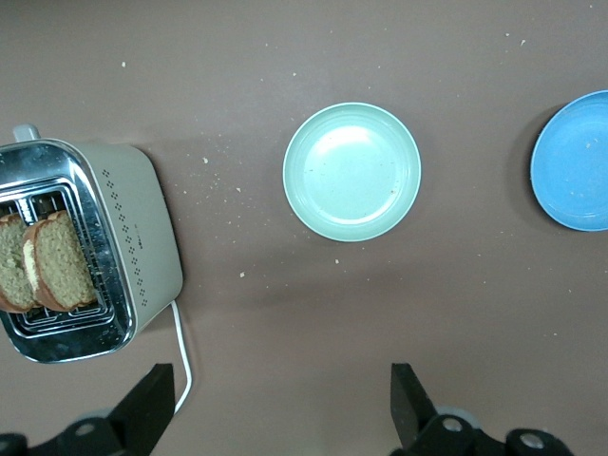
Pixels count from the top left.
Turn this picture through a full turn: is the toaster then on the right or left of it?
Left.
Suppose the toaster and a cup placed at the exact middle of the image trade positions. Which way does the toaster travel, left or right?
Right.
